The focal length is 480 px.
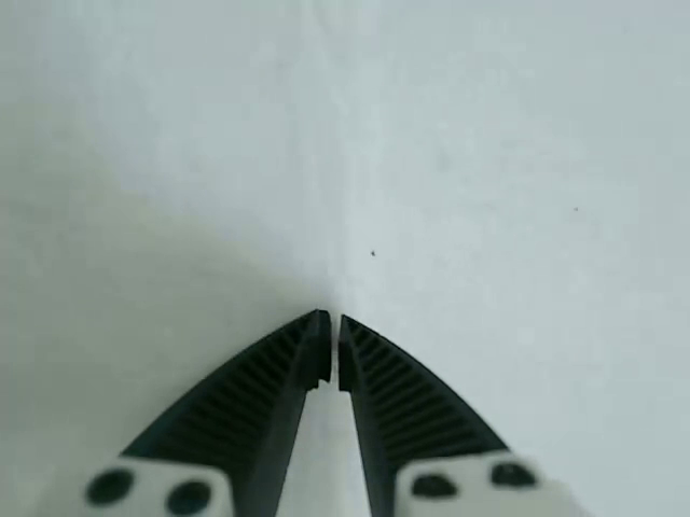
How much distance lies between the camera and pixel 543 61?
12.5cm

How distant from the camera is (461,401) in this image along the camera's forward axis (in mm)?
97

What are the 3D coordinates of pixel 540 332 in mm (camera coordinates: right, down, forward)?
(52, 21, 138)

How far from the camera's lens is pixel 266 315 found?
129mm

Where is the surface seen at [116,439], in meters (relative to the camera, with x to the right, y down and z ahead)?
(-0.064, 0.048, 0.130)

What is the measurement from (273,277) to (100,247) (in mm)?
42

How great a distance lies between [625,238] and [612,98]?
0.125 ft

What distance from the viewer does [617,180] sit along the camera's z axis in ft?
0.437

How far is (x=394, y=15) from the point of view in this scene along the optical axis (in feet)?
0.389

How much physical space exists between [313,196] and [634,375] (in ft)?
0.352

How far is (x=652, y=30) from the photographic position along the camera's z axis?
12.8cm

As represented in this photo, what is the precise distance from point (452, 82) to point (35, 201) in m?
0.105

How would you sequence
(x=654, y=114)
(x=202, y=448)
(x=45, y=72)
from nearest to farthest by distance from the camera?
(x=202, y=448) < (x=45, y=72) < (x=654, y=114)

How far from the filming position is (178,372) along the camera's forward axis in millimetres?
129

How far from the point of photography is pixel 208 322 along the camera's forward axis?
0.128m

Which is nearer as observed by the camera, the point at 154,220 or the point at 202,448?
the point at 202,448

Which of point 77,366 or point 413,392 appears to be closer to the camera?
point 413,392

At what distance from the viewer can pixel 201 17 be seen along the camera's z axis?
11.3cm

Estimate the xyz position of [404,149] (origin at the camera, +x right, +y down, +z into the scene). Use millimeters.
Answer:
(12, -28, 125)

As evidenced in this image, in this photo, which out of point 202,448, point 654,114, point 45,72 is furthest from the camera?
point 654,114

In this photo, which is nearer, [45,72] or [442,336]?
[45,72]

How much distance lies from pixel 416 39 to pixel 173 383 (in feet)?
0.356

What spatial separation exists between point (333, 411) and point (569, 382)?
6.9cm
